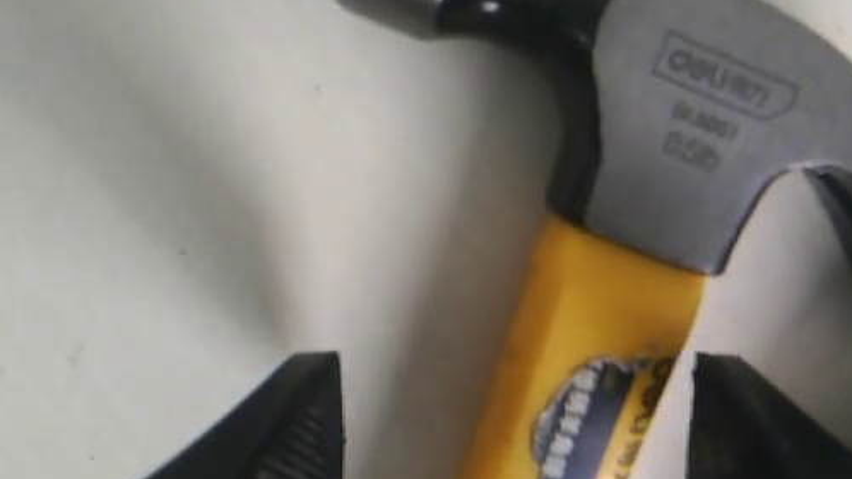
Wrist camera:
Operator: is it lined up with the hammer within 1 inch or not
A: Yes
B: No
Robot: B: No
Operator: Which way to the handle at pixel (604, 320) from the tool tip, left or right?
A: right
B: left
Robot: A: right
Operator: Please tell me if, in the camera image, the end effector must shift up or down to be aimed at the handle at pixel (604, 320).
A: down
B: up
Robot: B: up
